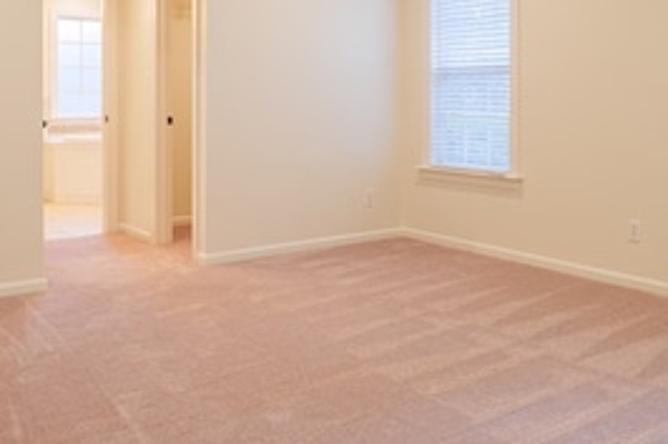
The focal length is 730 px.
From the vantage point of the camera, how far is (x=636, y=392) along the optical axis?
312cm

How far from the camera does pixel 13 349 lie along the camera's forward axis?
3.64 m

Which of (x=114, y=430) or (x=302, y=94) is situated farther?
(x=302, y=94)

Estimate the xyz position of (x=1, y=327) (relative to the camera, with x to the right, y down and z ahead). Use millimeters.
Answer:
(-1721, 515, 3954)

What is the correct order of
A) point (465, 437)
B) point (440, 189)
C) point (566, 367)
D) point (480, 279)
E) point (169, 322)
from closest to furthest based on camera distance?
point (465, 437) → point (566, 367) → point (169, 322) → point (480, 279) → point (440, 189)

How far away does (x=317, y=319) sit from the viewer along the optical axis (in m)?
4.06

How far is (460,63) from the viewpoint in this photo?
557cm

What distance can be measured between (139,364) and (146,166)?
287cm

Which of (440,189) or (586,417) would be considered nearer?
(586,417)

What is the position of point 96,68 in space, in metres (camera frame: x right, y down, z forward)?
(-2.91, -1.91, 8.81)

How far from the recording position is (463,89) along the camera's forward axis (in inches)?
220

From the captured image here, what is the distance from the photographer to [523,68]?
16.5 feet

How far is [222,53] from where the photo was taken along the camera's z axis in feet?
16.5

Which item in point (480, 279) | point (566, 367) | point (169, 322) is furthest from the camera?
point (480, 279)

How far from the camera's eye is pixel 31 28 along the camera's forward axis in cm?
431

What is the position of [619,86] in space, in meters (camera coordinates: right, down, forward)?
(1.81, -0.87, 4.50)

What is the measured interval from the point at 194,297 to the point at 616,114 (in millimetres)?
2846

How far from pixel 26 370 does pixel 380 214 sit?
3.29 metres

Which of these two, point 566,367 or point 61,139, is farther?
point 61,139

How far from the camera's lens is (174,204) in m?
6.61

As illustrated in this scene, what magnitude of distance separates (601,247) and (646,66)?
46.7 inches

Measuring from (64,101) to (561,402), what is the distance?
733cm

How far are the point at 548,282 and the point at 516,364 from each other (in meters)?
1.47
